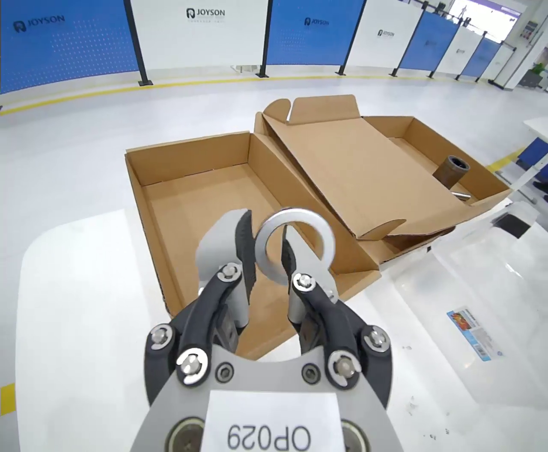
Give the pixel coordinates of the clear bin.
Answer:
(463,275)

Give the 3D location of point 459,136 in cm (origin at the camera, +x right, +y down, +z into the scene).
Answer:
(253.9, -122.5, 251.1)

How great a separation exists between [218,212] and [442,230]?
31.7 centimetres

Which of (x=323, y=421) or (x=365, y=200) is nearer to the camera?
(x=323, y=421)

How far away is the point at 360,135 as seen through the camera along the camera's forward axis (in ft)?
1.465

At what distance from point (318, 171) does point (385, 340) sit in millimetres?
300

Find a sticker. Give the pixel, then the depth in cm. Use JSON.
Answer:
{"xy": [474, 335], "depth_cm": 26.2}

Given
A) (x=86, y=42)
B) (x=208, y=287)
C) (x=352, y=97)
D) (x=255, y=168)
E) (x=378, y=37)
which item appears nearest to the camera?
(x=208, y=287)

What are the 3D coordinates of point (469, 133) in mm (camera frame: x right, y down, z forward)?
(2865, -1355, 2661)

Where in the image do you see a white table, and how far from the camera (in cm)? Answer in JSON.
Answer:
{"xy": [77, 278], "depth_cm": 24.2}

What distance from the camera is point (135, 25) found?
1.823 meters

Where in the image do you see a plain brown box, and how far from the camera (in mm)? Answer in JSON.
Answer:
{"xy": [192, 200], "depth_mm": 340}

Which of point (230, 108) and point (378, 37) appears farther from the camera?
point (378, 37)

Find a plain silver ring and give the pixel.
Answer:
[300,216]

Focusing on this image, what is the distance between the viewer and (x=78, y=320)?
21.5 centimetres

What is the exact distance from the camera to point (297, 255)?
0.340 feet

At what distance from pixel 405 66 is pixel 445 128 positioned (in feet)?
7.050

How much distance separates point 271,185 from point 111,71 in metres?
2.840

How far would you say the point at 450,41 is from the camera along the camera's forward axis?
3.553m

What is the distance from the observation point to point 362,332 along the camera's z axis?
7.3 cm

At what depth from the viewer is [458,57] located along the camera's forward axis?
3.961m

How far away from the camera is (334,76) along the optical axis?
10.129 feet
